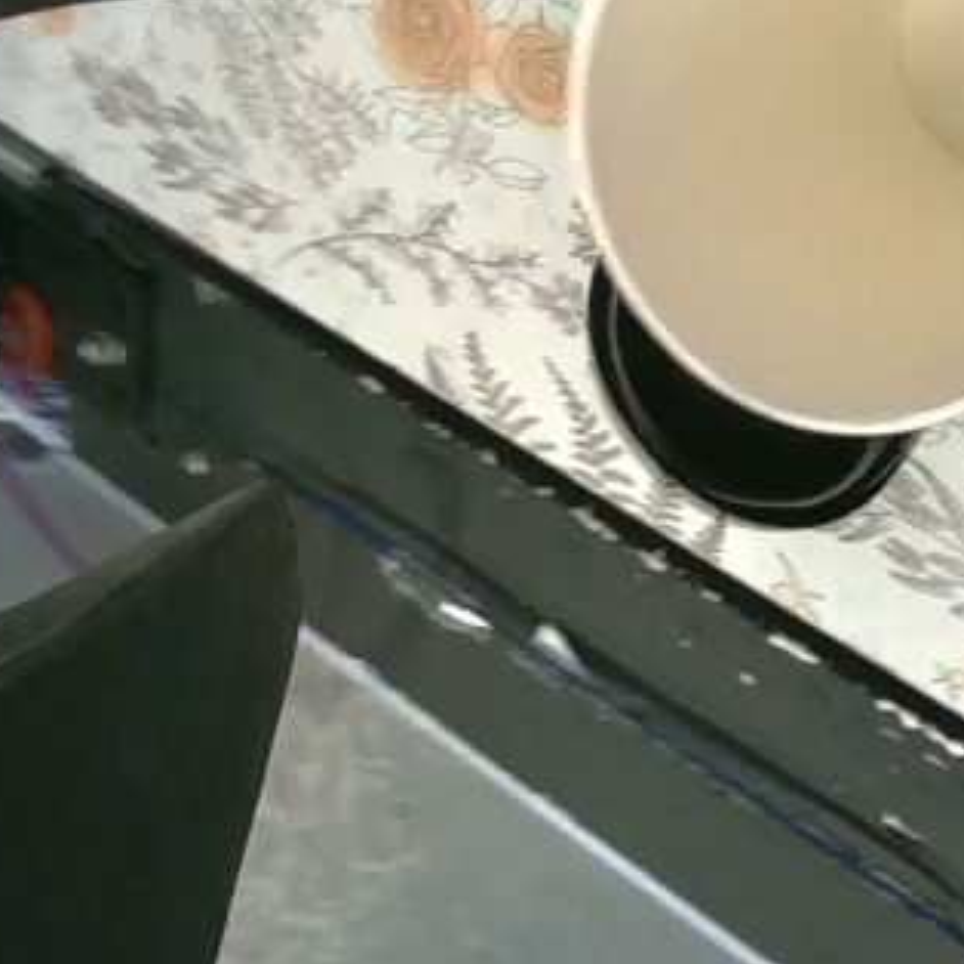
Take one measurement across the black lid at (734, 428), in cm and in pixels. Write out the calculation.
Real span ≈ 8.3 cm
Edge pixels: (593, 353), (866, 499)
Apparent span = √((866 − 593)² + (499 − 353)²) = 310 px
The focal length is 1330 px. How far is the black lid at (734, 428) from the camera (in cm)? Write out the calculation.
Distance = focal length × real span / apparent span = 1330 × 8.3 / 310 = 35.6 cm
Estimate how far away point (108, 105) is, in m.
0.462
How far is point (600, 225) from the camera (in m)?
0.217
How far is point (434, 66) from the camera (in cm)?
37.6
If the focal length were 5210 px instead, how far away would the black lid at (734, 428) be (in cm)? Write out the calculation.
Distance = focal length × real span / apparent span = 5210 × 8.3 / 310 = 139.5 cm
